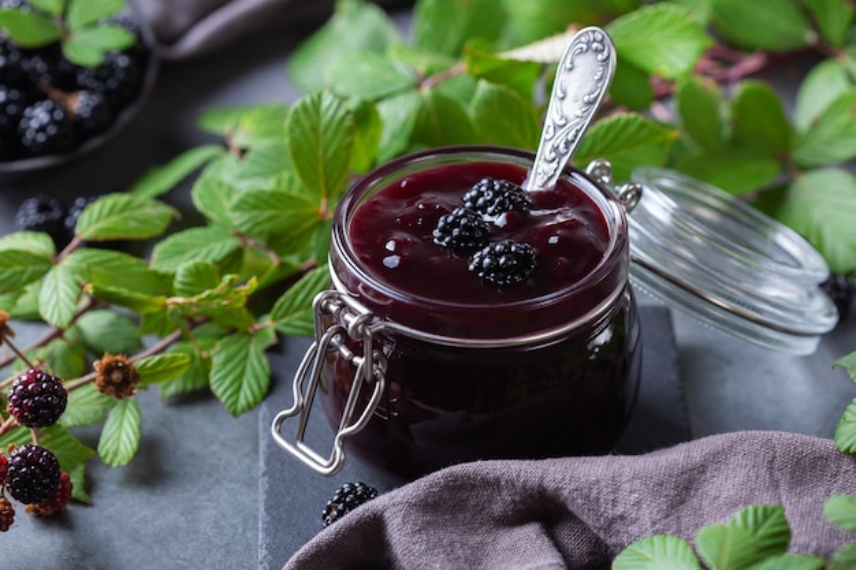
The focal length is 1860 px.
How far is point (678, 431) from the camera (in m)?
0.630
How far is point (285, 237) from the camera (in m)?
0.671
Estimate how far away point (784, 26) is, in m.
0.802
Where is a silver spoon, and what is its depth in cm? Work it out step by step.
Pixel: (572, 103)
Edge pixels: (539, 189), (600, 29)
Span in pixels = √((600 - 539)² + (189 - 29)²) = 171 px
Actual span ≈ 5.6 cm
Depth = focal length × actual span / span in pixels = 1860 × 5.6 / 171 = 60.9 cm
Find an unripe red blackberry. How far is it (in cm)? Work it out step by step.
Pixel: (37, 398)
Edge pixels: (7, 405), (67, 392)
Span in pixels = √((67 - 7)² + (405 - 392)²) = 61 px
Actual span ≈ 1.9 cm
Depth = focal length × actual span / span in pixels = 1860 × 1.9 / 61 = 57.9 cm
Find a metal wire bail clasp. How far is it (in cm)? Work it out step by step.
Pixel: (313, 372)
Edge pixels: (312, 468), (353, 300)
Span in pixels = √((353 - 312)² + (468 - 300)²) = 173 px
Actual span ≈ 5.3 cm
Depth = focal length × actual span / span in pixels = 1860 × 5.3 / 173 = 57.0 cm
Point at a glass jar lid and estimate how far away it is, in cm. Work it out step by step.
Pixel: (726, 263)
Edge pixels: (636, 205), (827, 331)
Span in pixels = √((827 - 636)² + (331 - 205)²) = 229 px
Actual span ≈ 7.8 cm
Depth = focal length × actual span / span in pixels = 1860 × 7.8 / 229 = 63.4 cm
